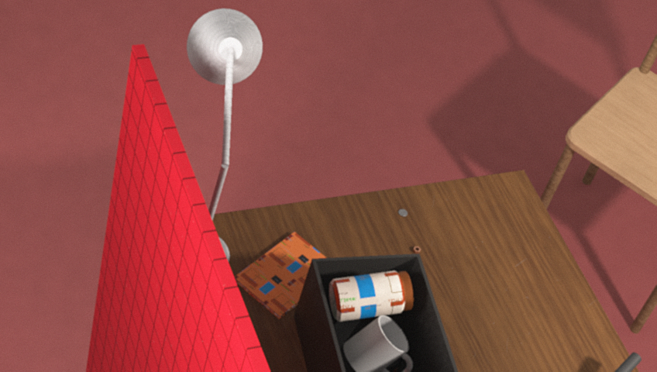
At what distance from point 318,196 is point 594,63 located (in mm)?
1177

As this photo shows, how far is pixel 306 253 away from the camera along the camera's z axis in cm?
264.2

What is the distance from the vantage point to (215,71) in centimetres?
244.1

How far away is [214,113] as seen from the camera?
4016 millimetres

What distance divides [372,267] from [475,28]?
218.1 centimetres

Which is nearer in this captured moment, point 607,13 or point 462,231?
point 462,231

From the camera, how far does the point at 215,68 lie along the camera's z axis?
243.1 centimetres

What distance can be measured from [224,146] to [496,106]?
208.7 centimetres

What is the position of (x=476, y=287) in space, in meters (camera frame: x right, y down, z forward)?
(0.286, 0.195, 2.688)

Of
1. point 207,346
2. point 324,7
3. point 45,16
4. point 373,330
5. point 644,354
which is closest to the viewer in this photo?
point 207,346

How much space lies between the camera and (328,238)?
8.832 feet

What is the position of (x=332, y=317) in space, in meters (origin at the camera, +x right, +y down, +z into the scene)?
(0.008, 0.241, 2.563)

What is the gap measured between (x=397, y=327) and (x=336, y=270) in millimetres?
146

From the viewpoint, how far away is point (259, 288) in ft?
8.412

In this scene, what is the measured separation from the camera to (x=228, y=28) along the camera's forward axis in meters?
2.413

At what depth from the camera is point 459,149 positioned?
13.538 feet
